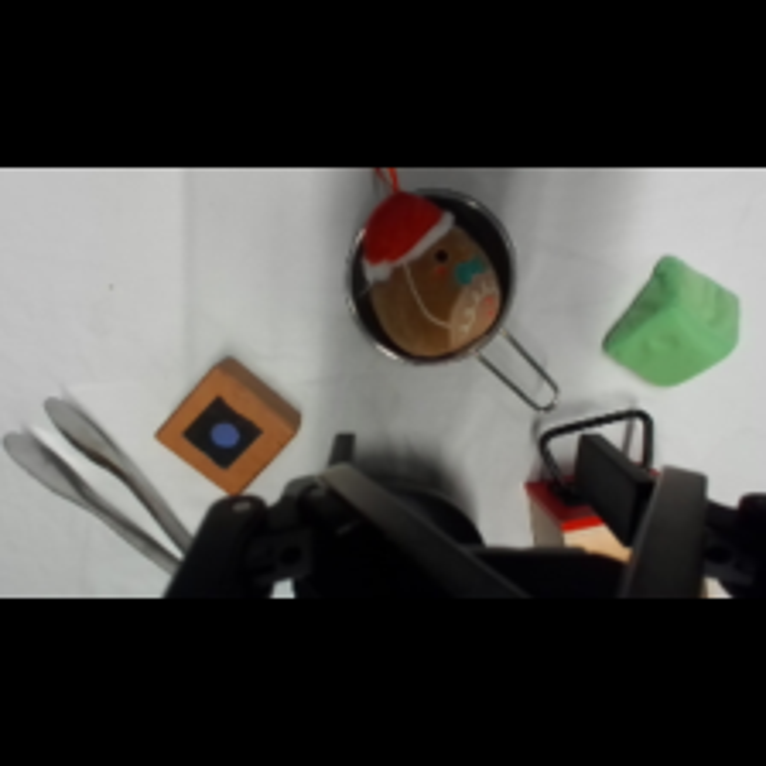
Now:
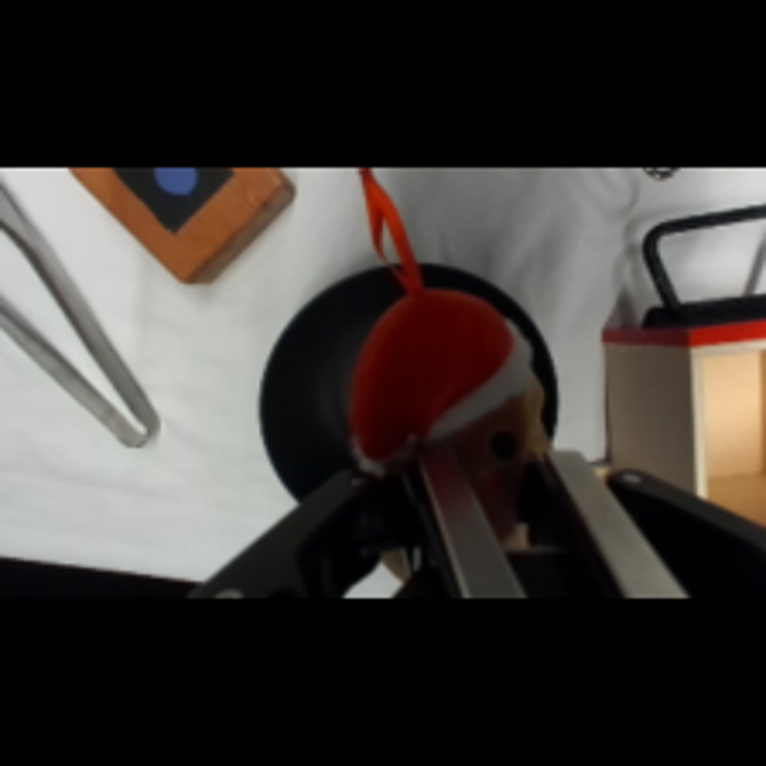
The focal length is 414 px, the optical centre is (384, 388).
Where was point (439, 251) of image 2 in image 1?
[404, 445]
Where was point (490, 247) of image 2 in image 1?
[439, 439]
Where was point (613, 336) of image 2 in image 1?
[530, 493]
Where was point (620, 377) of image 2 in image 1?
[537, 521]
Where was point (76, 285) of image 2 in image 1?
[155, 488]
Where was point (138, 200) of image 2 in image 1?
[201, 452]
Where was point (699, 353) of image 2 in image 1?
[569, 536]
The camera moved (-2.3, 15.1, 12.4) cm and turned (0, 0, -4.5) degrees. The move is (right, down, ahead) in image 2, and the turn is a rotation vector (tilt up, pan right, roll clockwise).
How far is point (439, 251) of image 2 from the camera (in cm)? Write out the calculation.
Same point in image 1: (404, 445)
Lens distortion: small
With the camera's turn undone = (404, 445) rotated by (0, 0, 4.5) degrees = (399, 446)
Parallax in y = 446 - 251 = 195 px
Pixels from centre = 446 - 388 = 58 px
Depth = (focal length × move down - pixels from centre × move ahead) / parallax = (414 × 15.1 - 58 × 12.4) / 195 = (6251.4 - 719.2) / 195 = 5532.2 / 195 = 28.4 cm
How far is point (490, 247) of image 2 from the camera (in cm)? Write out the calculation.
Same point in image 1: (439, 439)
Lens distortion: small
With the camera's turn undone = (439, 439) rotated by (0, 0, 4.5) degrees = (435, 443)
Parallax in y = 443 - 247 = 196 px
Pixels from centre = 443 - 388 = 55 px
Depth = (focal length × move down - pixels from centre × move ahead) / parallax = (414 × 15.1 - 55 × 12.4) / 196 = (6251.4 - 682) / 196 = 5569.4 / 196 = 28.4 cm
